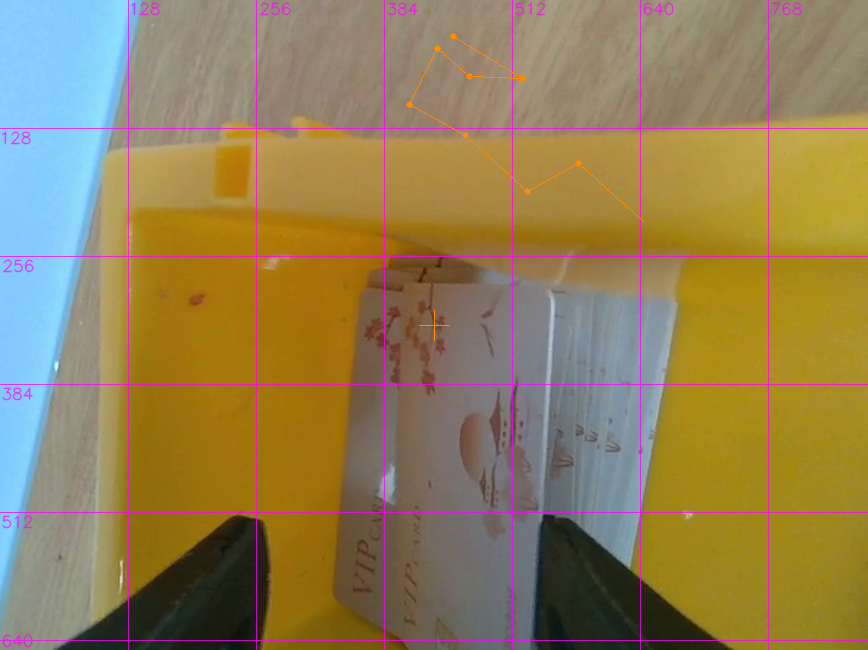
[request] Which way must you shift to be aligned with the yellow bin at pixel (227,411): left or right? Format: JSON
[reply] {"estimate": "left"}
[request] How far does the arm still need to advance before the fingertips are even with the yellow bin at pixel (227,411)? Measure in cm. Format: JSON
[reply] {"estimate_cm": 2.4}
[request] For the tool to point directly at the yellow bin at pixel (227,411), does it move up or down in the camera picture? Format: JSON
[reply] {"estimate": "up"}
